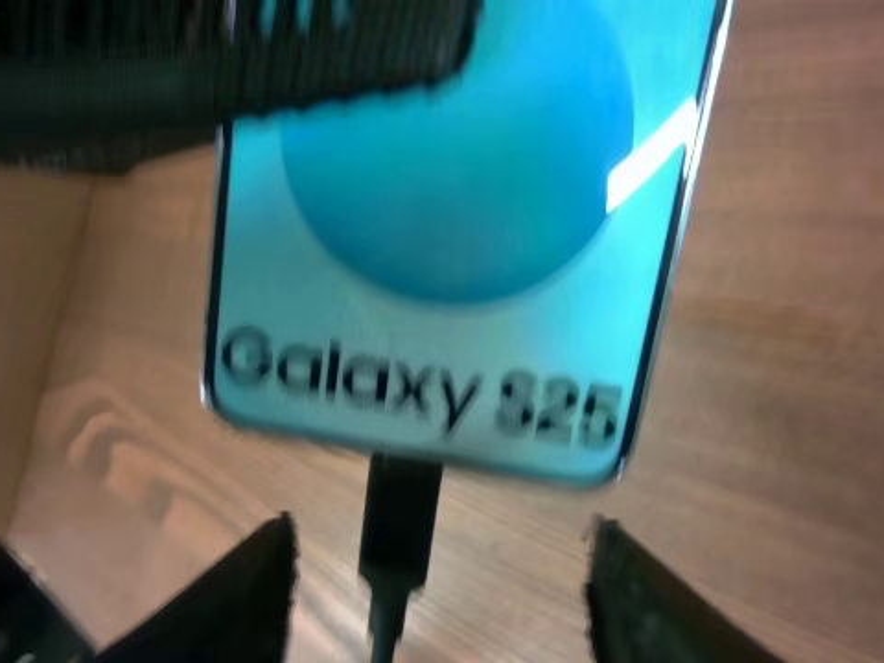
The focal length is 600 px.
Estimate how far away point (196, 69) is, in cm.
7.7
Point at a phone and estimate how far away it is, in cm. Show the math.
Pixel: (452, 218)
Edges: (220, 171), (678, 247)
Size in pixels = sqrt((678 - 220)^2 + (247 - 171)^2) = 464 px
Real size: about 7.2 cm
Distance = focal length * real size / size in pixels = 600 * 7.2 / 464 = 9.3 cm
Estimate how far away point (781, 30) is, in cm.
30.4
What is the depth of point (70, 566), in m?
0.634
